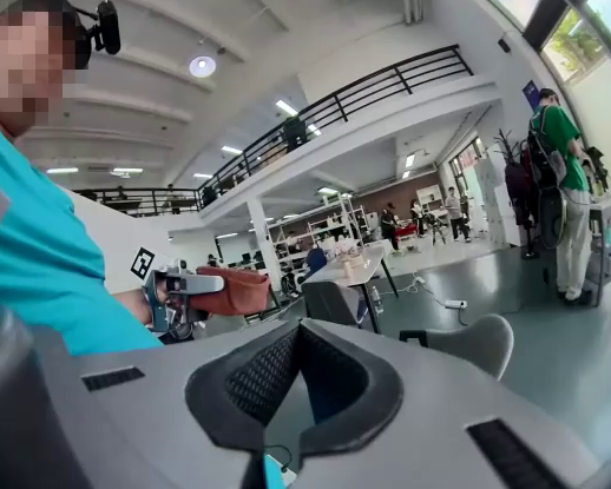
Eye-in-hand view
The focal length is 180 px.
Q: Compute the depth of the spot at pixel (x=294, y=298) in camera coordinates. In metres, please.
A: 3.46
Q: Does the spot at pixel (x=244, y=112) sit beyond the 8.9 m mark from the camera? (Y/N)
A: N.
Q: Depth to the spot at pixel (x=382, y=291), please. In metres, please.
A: 2.56
